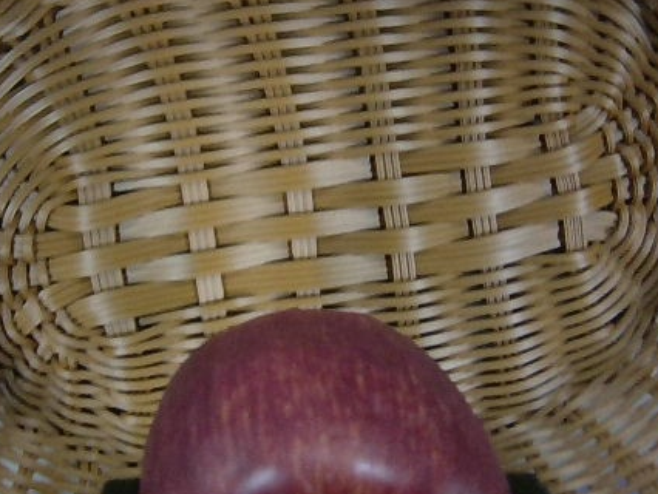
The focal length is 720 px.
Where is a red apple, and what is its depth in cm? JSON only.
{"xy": [325, 477], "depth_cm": 11.2}
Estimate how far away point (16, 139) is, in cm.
23.3
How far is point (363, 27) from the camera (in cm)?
23.3
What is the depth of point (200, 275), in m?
0.240
